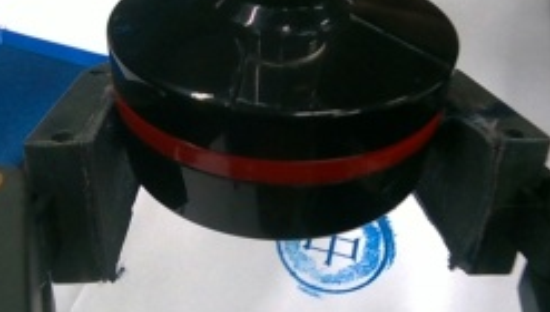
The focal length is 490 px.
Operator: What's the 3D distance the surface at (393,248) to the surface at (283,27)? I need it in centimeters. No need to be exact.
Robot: ~12 centimeters
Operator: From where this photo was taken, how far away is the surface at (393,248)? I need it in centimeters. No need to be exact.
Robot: ~18 centimeters
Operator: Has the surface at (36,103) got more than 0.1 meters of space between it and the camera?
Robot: yep
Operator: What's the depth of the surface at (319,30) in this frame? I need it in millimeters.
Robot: ~76 millimeters
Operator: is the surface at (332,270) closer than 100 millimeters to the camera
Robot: nope
